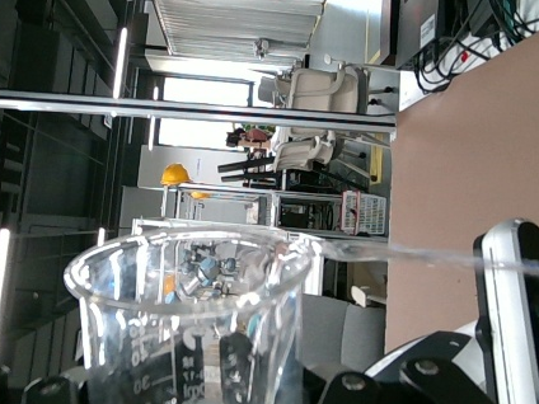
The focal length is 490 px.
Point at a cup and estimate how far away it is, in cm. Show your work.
Location: (190, 310)
Edges: (83, 342), (298, 342)
Size in pixels = 298 - 83 = 215 px
Physical size ≈ 4.5 cm
Distance from the camera = focal length · physical size / size in pixels = 490 · 4.5 / 215 = 10.3 cm
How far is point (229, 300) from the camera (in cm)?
9.6
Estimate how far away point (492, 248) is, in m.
0.269
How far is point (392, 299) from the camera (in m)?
1.226
